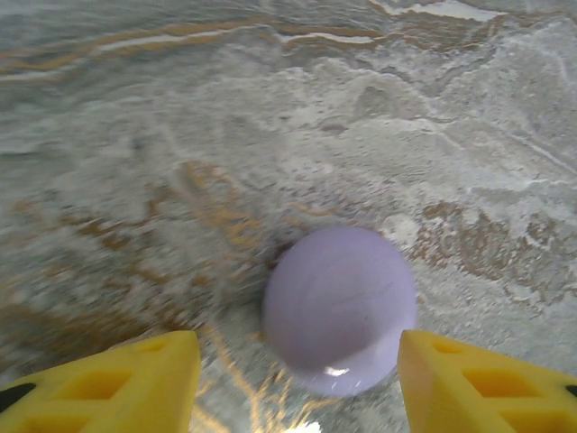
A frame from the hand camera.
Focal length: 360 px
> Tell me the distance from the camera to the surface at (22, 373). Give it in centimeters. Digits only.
8.1
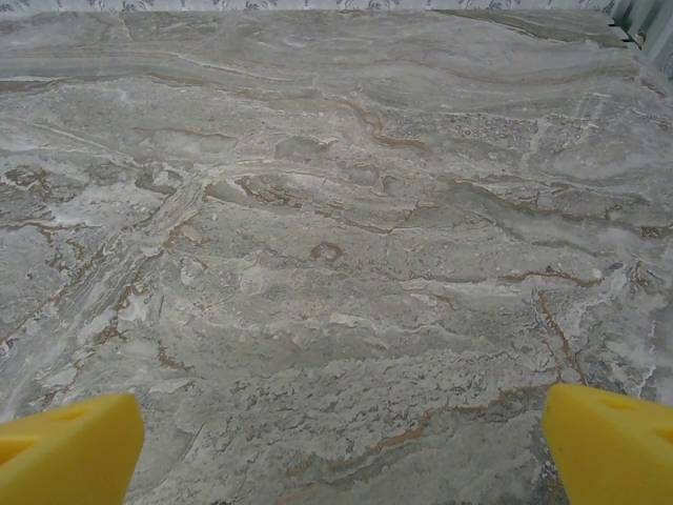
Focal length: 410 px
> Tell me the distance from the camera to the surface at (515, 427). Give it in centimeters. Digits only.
14.6
